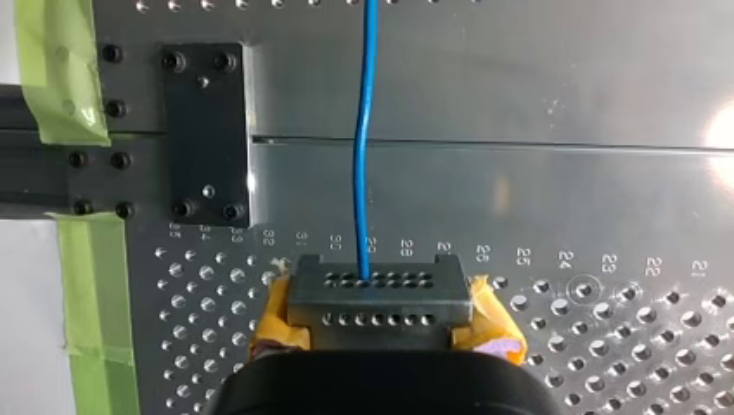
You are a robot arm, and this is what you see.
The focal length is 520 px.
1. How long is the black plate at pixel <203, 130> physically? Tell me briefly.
At its longest, the black plate at pixel <203, 130> measures roughly 98 millimetres.
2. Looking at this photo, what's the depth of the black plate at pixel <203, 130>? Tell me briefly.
The distance from the camera to the black plate at pixel <203, 130> is 289 millimetres.
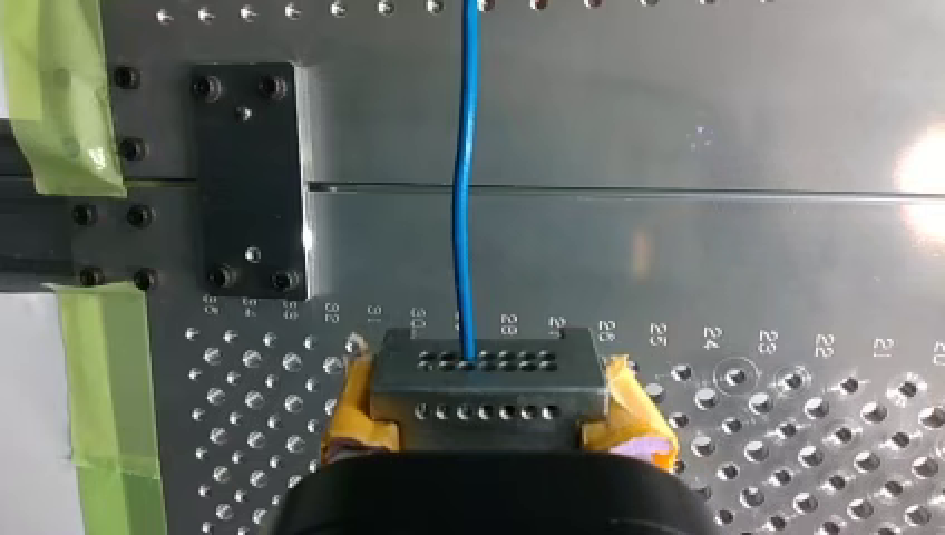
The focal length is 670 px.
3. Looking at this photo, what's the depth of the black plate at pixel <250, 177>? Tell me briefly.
The distance from the camera to the black plate at pixel <250, 177> is 288 millimetres.
